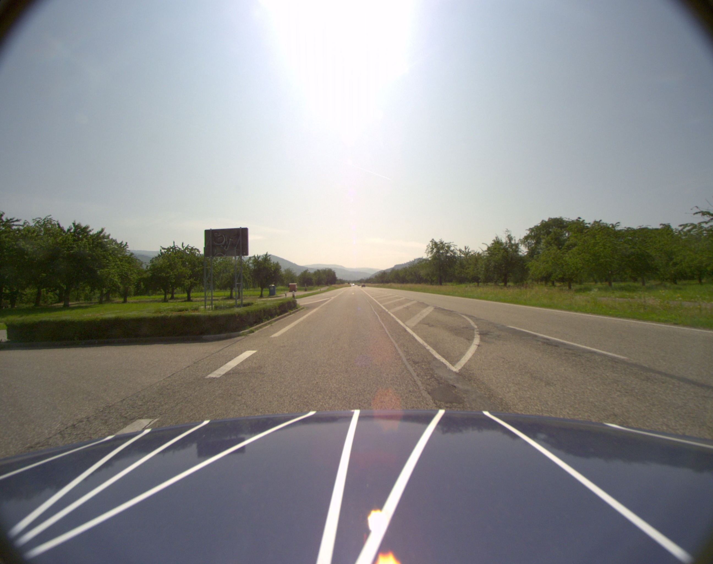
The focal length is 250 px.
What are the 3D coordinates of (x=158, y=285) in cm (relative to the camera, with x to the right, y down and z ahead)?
(-2356, 5, 2963)

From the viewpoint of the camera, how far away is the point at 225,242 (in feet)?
44.5

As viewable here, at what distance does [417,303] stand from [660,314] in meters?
11.6

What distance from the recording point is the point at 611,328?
774 centimetres

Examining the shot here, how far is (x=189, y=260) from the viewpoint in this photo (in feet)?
117

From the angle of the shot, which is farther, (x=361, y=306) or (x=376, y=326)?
(x=361, y=306)

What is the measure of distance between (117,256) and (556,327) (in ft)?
127

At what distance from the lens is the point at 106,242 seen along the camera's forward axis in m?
24.9

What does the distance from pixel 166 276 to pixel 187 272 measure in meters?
3.21

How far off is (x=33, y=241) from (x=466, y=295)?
39266 mm

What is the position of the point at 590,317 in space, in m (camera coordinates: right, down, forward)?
(9.09, 1.29, 9.77)

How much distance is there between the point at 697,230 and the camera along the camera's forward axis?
15.0 metres

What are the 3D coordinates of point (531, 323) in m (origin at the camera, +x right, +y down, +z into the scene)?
(6.28, 1.40, 9.04)

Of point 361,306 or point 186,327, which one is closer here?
point 186,327

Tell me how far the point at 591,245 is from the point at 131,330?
3080 cm

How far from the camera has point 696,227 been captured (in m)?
15.6

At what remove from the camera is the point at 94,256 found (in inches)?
911

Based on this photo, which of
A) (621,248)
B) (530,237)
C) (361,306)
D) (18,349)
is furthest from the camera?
(530,237)

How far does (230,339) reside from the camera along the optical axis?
299 inches

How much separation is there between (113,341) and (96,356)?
1.22 meters

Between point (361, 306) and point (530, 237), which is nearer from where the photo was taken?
point (361, 306)

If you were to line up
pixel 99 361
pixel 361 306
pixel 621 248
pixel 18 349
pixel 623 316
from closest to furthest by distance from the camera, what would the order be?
pixel 99 361 → pixel 18 349 → pixel 623 316 → pixel 361 306 → pixel 621 248

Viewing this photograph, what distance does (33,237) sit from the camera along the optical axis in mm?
22556
